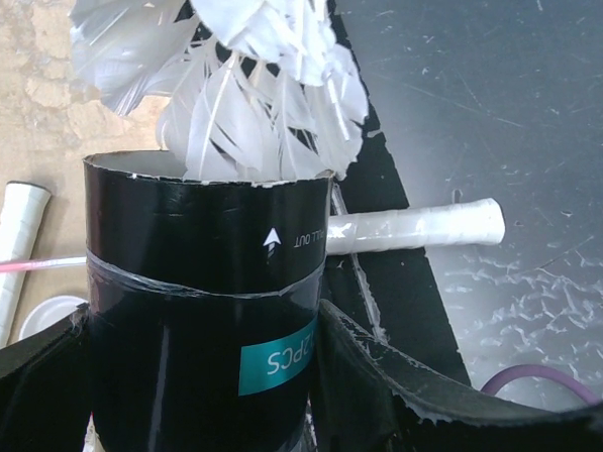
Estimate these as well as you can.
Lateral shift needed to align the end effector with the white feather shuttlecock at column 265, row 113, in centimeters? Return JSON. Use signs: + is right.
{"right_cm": 1.4}
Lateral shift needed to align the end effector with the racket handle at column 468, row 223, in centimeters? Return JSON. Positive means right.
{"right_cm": 15.5}
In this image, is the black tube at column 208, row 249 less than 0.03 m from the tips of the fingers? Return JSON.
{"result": false}
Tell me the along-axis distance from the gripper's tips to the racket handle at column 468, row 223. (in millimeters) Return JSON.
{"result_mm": 111}
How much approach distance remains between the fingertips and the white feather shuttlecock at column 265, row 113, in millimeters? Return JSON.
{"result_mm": 10}
